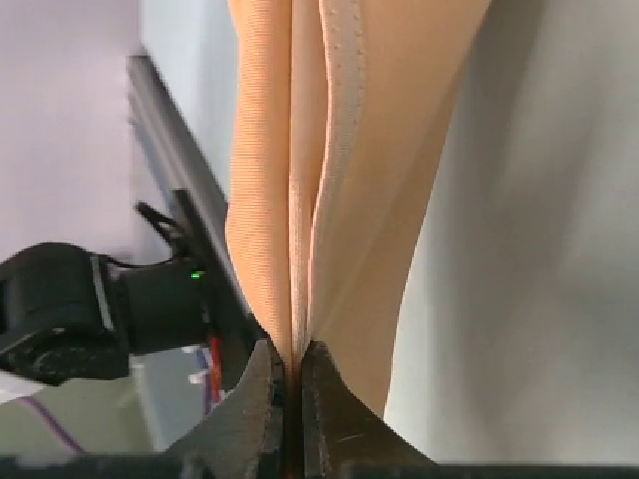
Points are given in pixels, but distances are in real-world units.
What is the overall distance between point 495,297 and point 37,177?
59.9 centimetres

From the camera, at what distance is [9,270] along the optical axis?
14.61 inches

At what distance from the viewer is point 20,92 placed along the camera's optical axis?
576mm

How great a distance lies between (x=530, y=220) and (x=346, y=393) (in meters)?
0.091

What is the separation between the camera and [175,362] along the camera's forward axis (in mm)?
580

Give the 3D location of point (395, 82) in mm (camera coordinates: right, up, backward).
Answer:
(16, 34, -129)

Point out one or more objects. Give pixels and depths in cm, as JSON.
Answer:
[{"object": "napkin", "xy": [355, 103], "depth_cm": 12.4}]

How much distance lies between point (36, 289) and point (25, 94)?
307 mm

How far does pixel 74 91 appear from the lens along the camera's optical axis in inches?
23.65

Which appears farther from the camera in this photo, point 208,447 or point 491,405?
point 491,405

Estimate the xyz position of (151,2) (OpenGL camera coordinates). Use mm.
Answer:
(-145, 204, -509)

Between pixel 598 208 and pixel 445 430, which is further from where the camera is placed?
pixel 445 430

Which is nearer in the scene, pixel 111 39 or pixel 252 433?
pixel 252 433

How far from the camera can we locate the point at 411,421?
23.3 centimetres

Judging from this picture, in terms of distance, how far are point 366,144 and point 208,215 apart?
31.0cm

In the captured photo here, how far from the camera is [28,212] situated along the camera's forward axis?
0.669 m

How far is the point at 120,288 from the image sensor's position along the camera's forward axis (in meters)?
0.392

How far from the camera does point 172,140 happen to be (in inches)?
19.25
